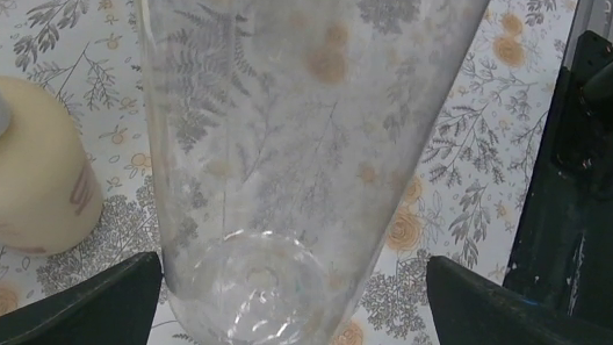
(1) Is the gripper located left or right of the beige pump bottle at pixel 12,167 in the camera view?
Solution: right
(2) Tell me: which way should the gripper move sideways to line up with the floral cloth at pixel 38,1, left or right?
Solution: left
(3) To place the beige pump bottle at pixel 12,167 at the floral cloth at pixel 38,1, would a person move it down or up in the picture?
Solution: up
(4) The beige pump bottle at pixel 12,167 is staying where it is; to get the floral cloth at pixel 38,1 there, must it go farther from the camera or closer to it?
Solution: closer
